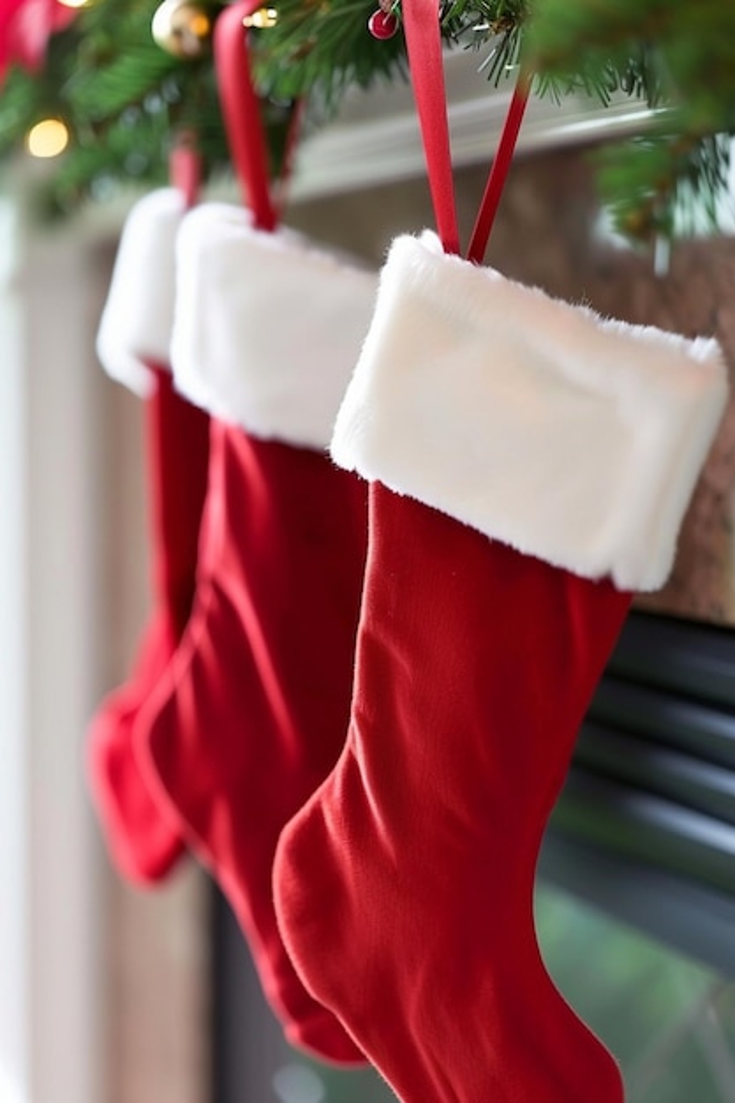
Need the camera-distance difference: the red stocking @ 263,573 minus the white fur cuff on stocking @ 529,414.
21.4 centimeters
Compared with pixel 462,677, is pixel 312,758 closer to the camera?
No
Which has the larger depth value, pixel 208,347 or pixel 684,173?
Pixel 208,347
